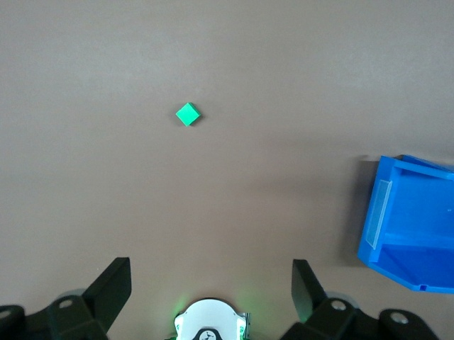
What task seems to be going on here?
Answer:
Likely picking up the green cube to put in the bin
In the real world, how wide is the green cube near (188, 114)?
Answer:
3.6 centimetres
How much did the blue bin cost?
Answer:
The photo can't show what the blue bin cost, so I can't tell.
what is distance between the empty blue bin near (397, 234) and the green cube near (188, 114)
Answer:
56.0 centimetres
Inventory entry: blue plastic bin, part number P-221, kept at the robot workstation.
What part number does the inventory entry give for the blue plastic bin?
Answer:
The inventory entry gives the part number as P-221.
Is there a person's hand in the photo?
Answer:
No, there is no person's hand in view.
